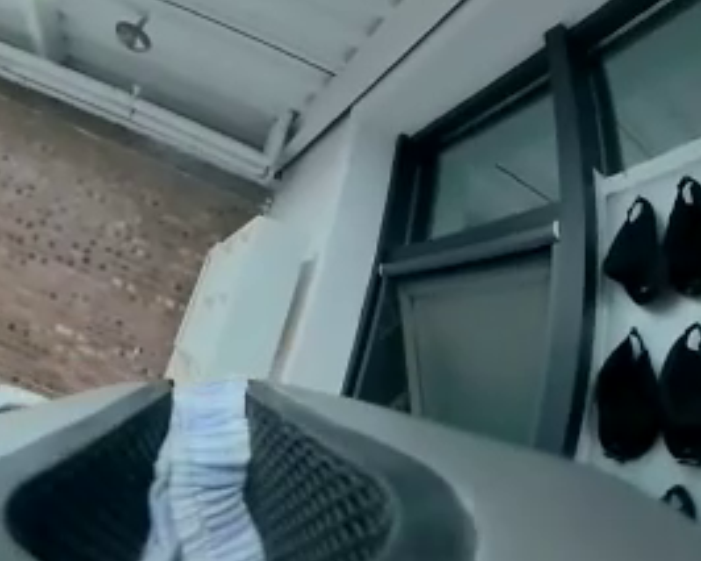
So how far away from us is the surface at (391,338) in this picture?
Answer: 71.6 inches.
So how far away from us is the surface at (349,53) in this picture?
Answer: 76.3 inches.
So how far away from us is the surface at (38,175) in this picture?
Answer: 80.1 inches.
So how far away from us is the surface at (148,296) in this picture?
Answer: 94.9 inches.
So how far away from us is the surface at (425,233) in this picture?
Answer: 78.6 inches.
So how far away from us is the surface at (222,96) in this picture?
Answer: 96.4 inches.
